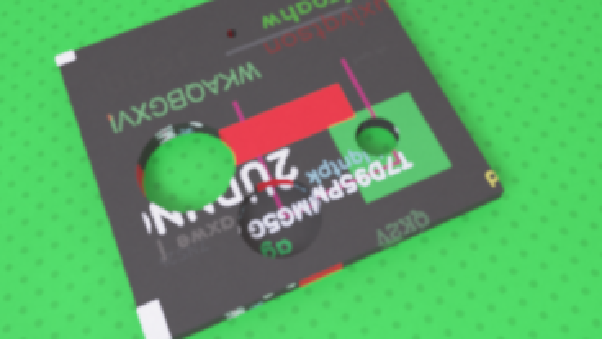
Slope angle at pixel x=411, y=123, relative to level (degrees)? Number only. 0
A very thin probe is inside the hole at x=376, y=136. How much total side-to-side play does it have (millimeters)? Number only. 19
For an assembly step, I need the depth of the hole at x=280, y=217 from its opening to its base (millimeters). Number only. 7
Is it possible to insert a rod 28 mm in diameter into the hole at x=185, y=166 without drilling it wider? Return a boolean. True
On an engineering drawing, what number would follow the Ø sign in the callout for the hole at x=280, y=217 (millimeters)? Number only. 35
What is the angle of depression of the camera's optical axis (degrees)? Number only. 65
